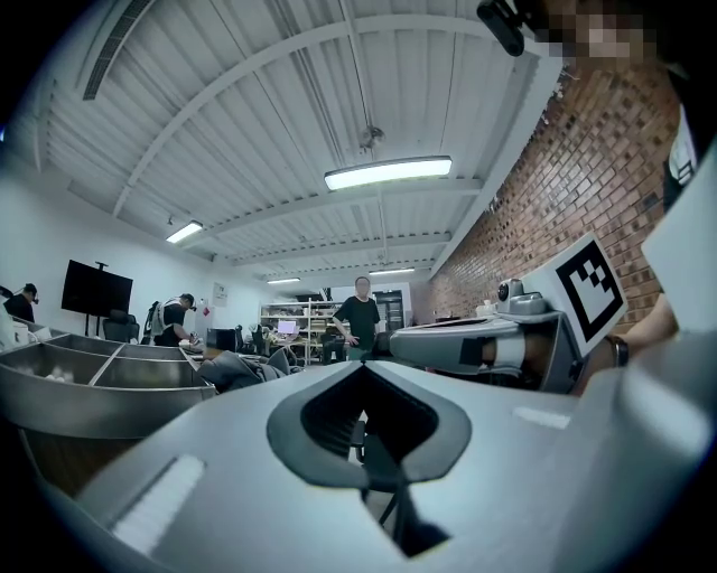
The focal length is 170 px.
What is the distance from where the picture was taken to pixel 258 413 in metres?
0.048

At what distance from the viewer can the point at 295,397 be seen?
6.0 cm

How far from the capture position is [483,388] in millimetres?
58

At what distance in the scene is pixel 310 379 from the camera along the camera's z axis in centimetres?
7.6
